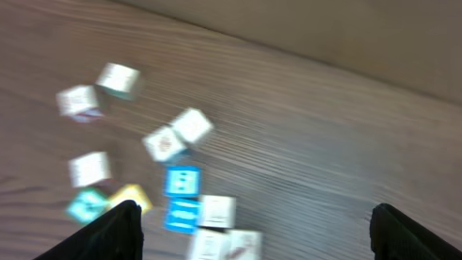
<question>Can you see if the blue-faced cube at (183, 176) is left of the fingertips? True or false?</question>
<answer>true</answer>
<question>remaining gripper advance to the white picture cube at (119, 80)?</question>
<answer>approximately 0.261 metres</answer>
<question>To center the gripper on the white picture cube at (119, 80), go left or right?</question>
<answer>left</answer>
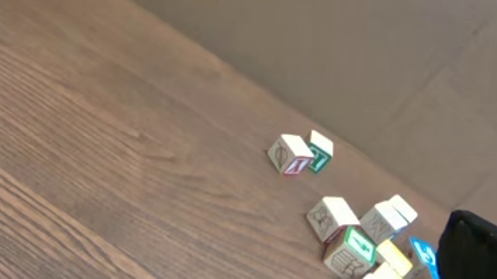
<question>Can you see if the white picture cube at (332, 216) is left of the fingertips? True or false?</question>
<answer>false</answer>
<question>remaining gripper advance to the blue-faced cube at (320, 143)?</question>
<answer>approximately 0.350 metres</answer>
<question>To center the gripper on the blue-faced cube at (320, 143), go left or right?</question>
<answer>right</answer>
